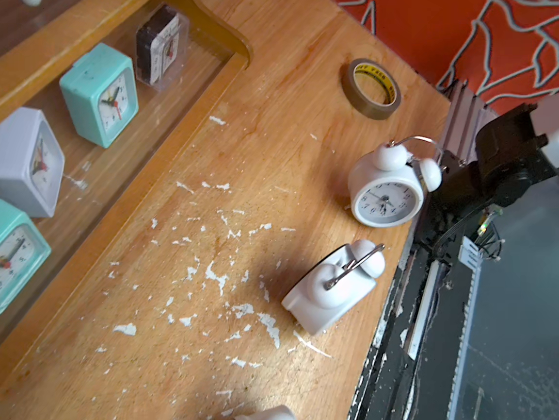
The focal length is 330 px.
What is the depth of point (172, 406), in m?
0.28
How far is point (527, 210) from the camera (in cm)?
58.2
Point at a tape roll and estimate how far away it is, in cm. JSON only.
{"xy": [361, 67], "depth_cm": 52.5}
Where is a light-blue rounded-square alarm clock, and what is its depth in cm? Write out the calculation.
Pixel: (99, 87)
Edge pixels: (74, 124), (130, 58)
Apparent size = √((130 − 74)² + (124 − 58)²) = 87 px
True size ≈ 7.3 cm
Distance = focal length × true size ÷ apparent size = 330 × 7.3 ÷ 87 = 27.7 cm
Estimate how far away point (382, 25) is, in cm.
65.3
